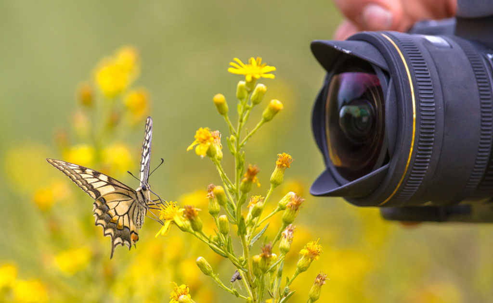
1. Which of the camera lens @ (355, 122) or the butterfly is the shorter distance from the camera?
the camera lens
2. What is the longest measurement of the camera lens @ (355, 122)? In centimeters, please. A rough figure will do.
approximately 5 cm
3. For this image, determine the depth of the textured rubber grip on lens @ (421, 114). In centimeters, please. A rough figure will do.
approximately 30 cm
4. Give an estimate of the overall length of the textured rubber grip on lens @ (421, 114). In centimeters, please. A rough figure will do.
approximately 6 cm
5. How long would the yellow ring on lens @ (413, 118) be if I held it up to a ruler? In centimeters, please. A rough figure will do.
approximately 6 cm
